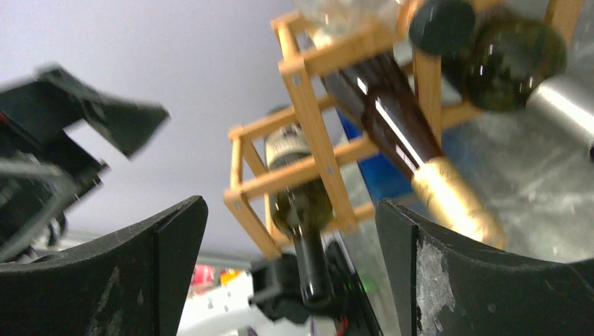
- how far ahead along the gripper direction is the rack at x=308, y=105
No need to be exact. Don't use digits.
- twelve centimetres
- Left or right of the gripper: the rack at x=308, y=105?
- right
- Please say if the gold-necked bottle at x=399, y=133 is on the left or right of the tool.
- right
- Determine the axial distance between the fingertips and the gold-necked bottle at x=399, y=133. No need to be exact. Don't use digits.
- eight centimetres
